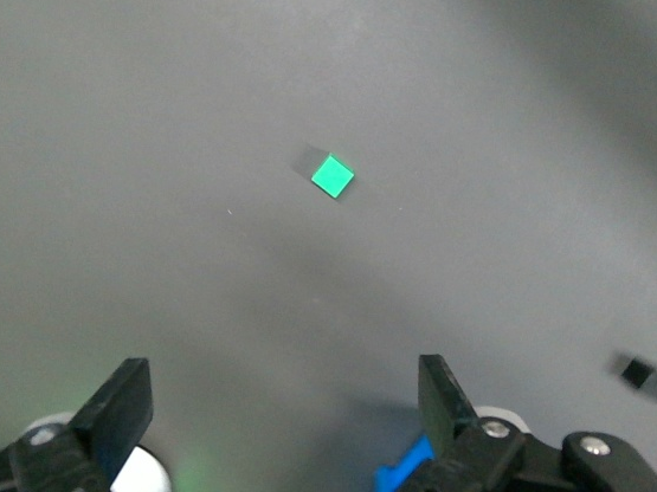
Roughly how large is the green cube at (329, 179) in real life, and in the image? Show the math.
True span ≈ 3.8 cm
Edge pixels: (322, 189), (343, 163)
Span in pixels = √((343 - 322)² + (189 - 163)²) = 33 px
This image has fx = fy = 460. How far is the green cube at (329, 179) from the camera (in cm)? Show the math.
Depth = focal length × true span / span in pixels = 460 × 3.8 / 33 = 53.0 cm
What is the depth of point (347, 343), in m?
0.611
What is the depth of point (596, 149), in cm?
53.3
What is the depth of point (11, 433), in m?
0.678
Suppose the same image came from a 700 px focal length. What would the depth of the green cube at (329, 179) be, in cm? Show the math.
Depth = focal length × true span / span in pixels = 700 × 3.8 / 33 = 80.6 cm
